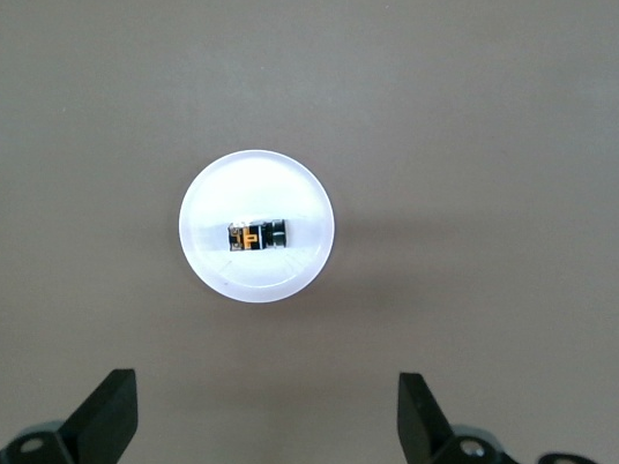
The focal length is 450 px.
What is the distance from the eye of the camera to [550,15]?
0.519 metres

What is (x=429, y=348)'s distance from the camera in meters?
0.583

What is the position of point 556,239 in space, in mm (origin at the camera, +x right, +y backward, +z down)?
(310, -565, 9)

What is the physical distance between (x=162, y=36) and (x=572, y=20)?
481 mm

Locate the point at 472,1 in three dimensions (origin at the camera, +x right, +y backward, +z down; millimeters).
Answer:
(190, -514, -269)

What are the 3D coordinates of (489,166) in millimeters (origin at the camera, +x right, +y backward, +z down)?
(220, -548, -80)

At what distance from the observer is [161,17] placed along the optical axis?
50.6 cm

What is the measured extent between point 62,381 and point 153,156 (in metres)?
0.319

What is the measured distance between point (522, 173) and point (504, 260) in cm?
11.0

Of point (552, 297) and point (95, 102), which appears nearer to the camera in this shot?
point (95, 102)

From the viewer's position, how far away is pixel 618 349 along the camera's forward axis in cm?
58.9

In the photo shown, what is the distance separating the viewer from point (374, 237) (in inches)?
22.00

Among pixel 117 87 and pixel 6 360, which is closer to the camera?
pixel 117 87

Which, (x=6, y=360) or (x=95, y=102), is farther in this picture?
(x=6, y=360)

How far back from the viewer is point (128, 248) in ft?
1.809

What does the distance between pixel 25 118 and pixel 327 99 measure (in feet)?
1.184

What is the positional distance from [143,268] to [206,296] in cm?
8.5

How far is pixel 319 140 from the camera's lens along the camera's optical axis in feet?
1.761

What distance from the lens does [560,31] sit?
1.716 ft

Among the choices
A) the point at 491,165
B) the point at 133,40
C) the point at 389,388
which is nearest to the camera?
the point at 133,40

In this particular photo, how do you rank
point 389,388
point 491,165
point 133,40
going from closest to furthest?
1. point 133,40
2. point 491,165
3. point 389,388

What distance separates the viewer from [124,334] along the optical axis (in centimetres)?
57.0

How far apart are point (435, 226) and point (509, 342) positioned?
0.183 metres
